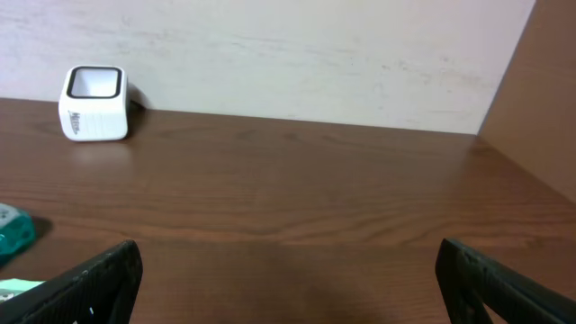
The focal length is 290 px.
left/right distance from the fingertips to the mouthwash bottle located at (13, 228)
Answer in a sentence.
I'd say 24.4 cm left.
What's the camera depth reading for the mouthwash bottle located at (13, 228)? Answer in a sentence.
I'd say 25.9 cm.
